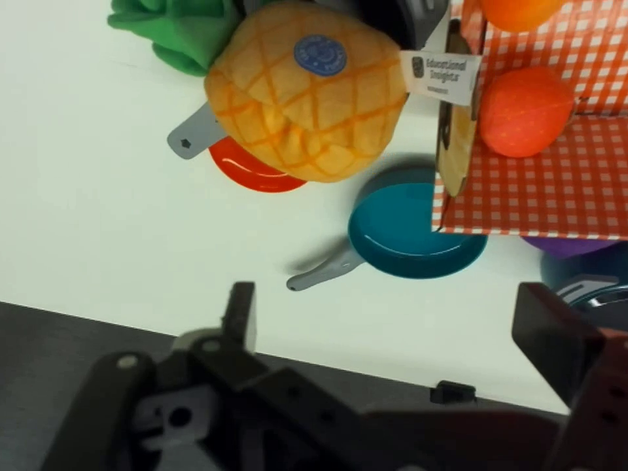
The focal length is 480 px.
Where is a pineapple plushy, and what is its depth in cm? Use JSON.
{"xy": [304, 82], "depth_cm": 20.9}
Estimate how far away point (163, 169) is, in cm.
44.7
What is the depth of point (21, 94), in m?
0.419
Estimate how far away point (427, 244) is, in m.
0.438
